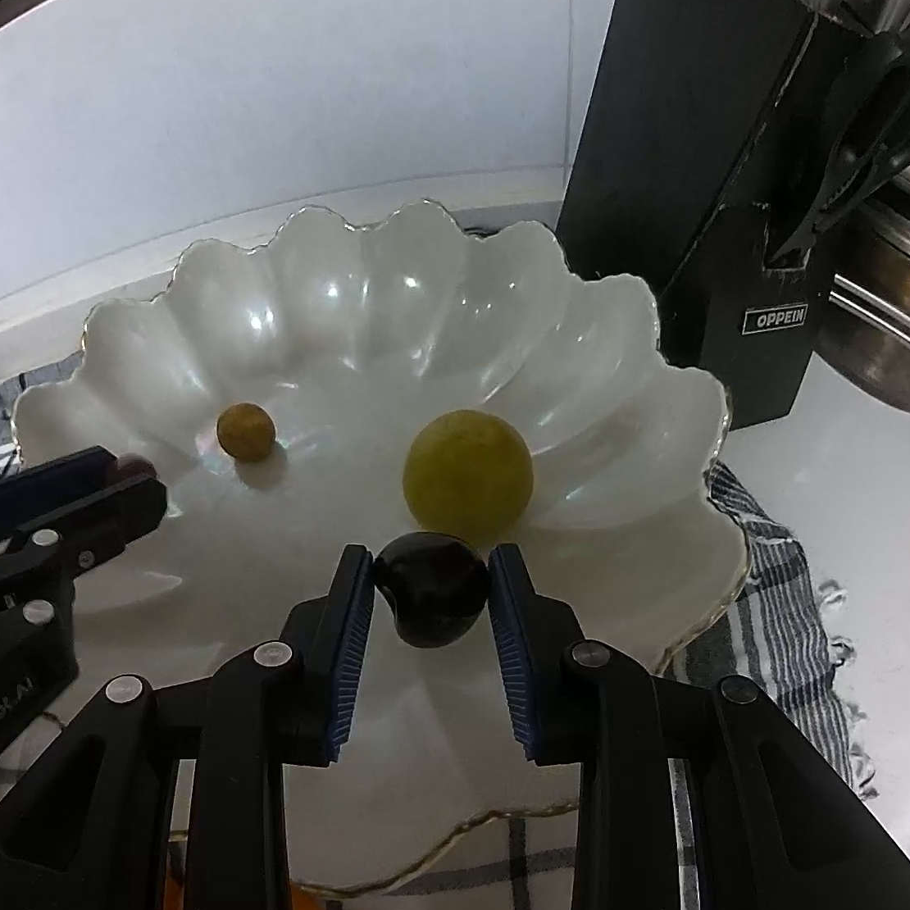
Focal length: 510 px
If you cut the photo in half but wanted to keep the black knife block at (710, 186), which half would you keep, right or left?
right

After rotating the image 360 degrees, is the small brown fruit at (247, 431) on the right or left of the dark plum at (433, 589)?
left

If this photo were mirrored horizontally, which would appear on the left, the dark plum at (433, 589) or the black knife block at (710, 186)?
the black knife block

